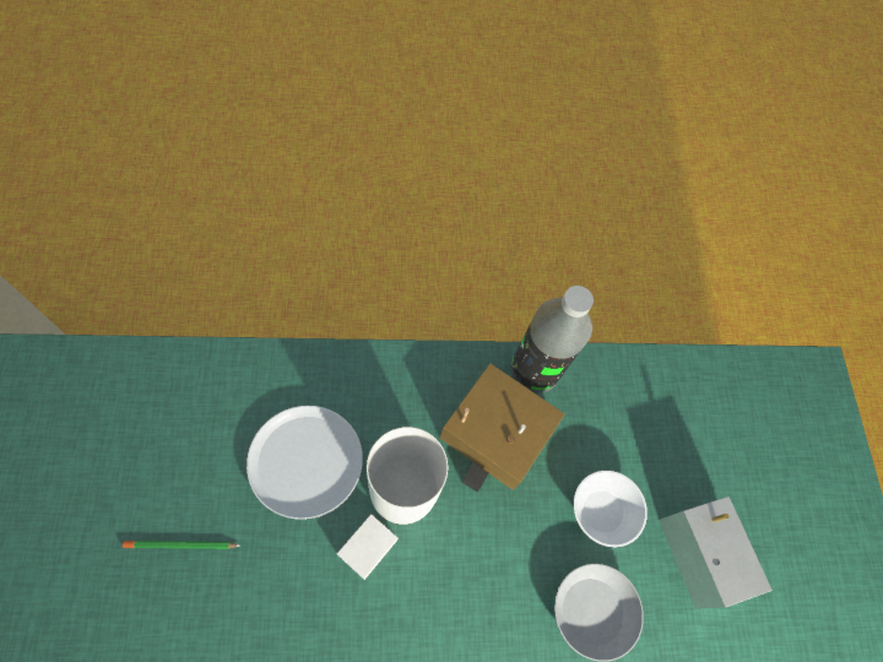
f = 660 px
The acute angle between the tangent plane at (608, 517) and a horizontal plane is 0 deg.
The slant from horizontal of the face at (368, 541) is 0 deg.
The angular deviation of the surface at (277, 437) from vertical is 89 deg.
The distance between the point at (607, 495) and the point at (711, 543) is 126 mm.
